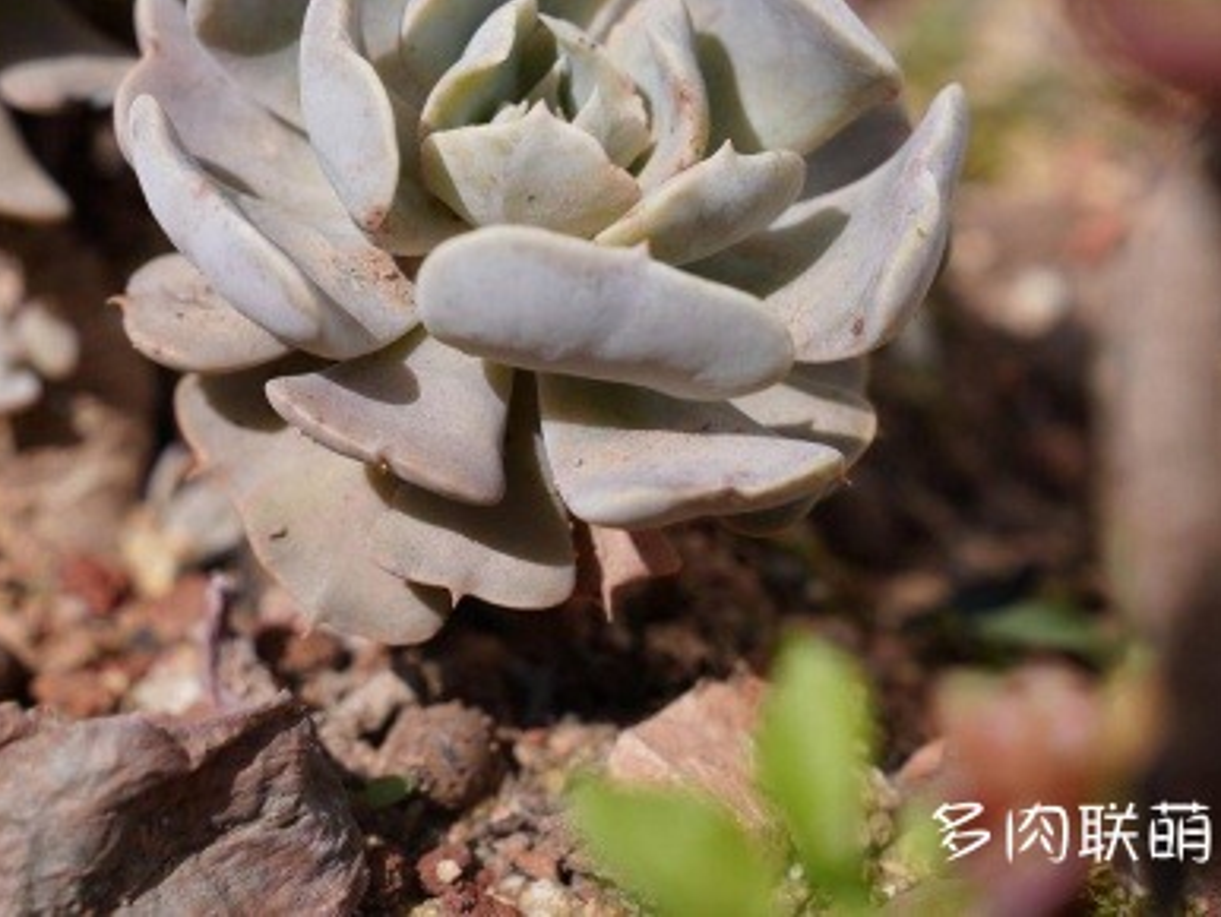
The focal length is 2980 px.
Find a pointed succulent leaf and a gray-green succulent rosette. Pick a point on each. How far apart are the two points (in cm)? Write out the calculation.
Pointed succulent leaf: pixel (599, 314), depth ≈ 22.0 cm
Gray-green succulent rosette: pixel (517, 203), depth ≈ 23.6 cm
Difference in the image plane ≈ 0.9 cm
Depth difference = 23.6 - 22.0 = 1.6 cm
Total distance = √(difference in the image plane² + depth difference²) = √(0.9² + 1.6²) = 1.8 cm
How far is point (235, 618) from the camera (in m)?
0.273
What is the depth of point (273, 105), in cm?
25.2
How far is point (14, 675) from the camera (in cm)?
27.2
